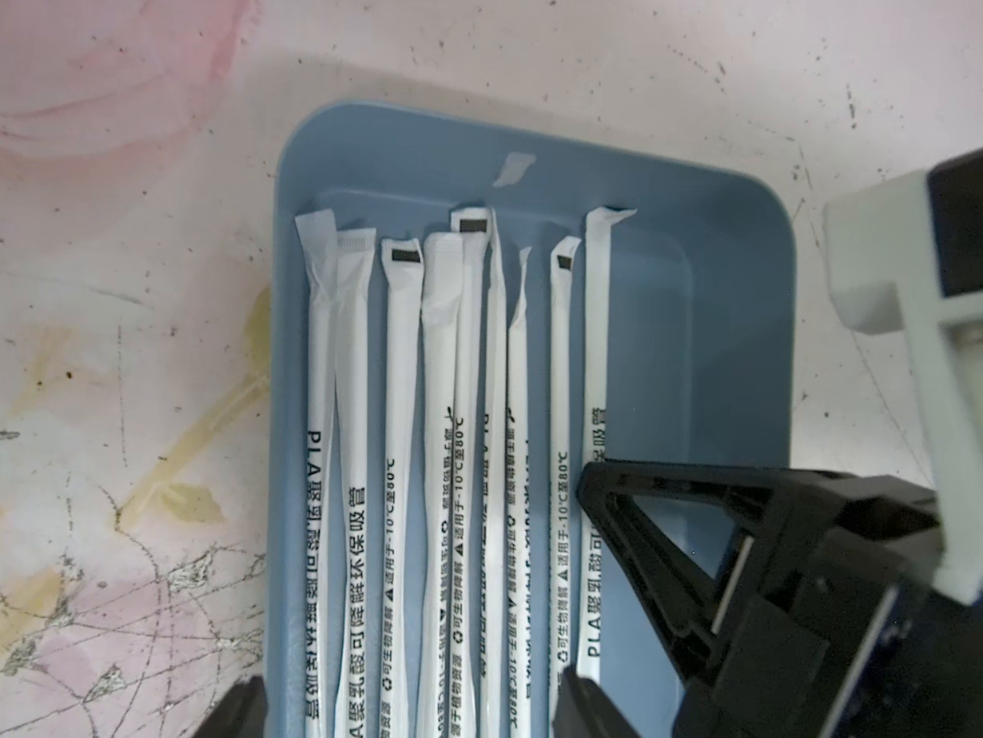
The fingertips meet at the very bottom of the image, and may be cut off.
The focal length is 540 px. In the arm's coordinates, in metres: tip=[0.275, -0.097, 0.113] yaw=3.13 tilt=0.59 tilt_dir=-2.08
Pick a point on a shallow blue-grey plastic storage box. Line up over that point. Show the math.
Shallow blue-grey plastic storage box: at (384, 163)
Going straight down, the gripper lands at: (334, 581)
Gap right in the image ~ 0.013 m
Gap up in the image ~ 0.129 m
Image right, in the arm's axes = (cos(yaw), sin(yaw)) = (cos(3.13), sin(3.13)) = (-1.000, 0.012)
Image up, in the arm's axes = (-sin(yaw), cos(yaw)) = (-0.012, -1.000)
Move = gap right * image right + gap up * image up = 0.013 * (-1.000, 0.012) + 0.129 * (-0.012, -1.000) = (-0.015, -0.129) m
New position = tip + move = (0.275, -0.097) + (-0.015, -0.129) = (0.260, -0.226) m
Length of the move = sqrt((-0.015)**2 + (-0.129)**2) = 0.130 m
Already lined up (within 0.02 m)? 0.130 >= 0.02, so no
